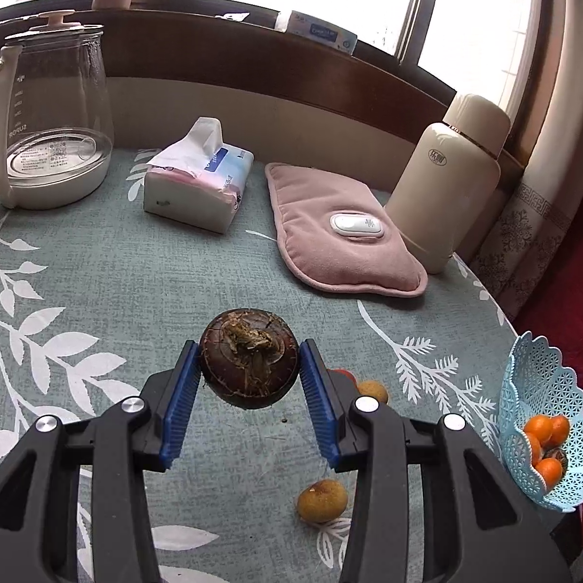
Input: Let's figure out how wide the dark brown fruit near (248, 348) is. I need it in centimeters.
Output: My estimate is 3.7 centimeters.
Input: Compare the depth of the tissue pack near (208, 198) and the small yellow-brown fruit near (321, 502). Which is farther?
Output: That would be the tissue pack.
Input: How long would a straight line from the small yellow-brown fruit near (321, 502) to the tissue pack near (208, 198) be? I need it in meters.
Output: ~0.259 meters
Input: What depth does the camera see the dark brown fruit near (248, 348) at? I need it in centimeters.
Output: Somewhere near 10.8 centimeters.
